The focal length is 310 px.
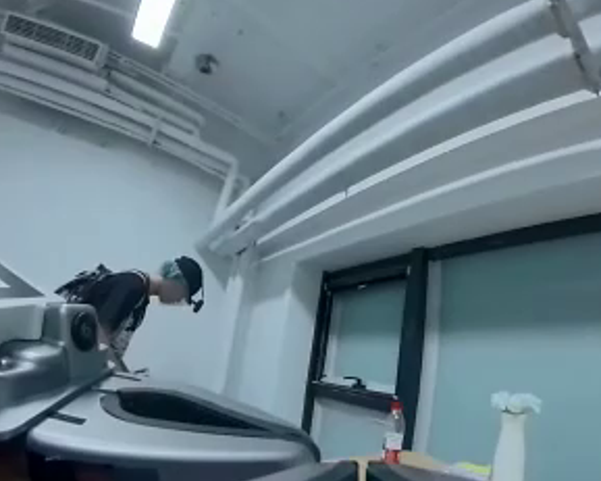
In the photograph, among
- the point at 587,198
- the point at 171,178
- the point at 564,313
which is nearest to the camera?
the point at 587,198

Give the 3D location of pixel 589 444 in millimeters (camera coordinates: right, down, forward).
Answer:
(1034, 697, 673)

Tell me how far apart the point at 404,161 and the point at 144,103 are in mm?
2297

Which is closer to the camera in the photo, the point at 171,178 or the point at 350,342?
the point at 350,342

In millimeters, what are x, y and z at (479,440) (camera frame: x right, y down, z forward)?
(755, 844, 1024)

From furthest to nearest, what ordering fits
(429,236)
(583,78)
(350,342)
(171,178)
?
(171,178)
(350,342)
(429,236)
(583,78)

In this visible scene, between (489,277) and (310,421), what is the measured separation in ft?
4.860

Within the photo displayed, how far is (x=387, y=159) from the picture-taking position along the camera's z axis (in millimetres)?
1300

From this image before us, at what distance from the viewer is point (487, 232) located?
1.238 meters

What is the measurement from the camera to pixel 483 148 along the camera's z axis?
1.088 metres

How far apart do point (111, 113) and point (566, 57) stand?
2.963 metres

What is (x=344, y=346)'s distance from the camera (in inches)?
79.08

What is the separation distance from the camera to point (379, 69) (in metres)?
2.222

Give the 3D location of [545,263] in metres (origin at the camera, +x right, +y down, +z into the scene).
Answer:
(1.081, 0.053, 1.145)

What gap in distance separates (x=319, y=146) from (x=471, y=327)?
1.096m

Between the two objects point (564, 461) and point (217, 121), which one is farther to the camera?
point (217, 121)

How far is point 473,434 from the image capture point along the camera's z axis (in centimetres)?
106.2

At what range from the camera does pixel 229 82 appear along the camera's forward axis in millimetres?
2620

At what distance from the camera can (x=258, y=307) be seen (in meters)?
2.500

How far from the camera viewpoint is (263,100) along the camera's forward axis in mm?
2748

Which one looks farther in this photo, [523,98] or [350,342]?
[350,342]

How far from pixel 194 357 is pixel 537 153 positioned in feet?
8.689

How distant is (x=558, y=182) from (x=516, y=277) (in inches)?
19.74
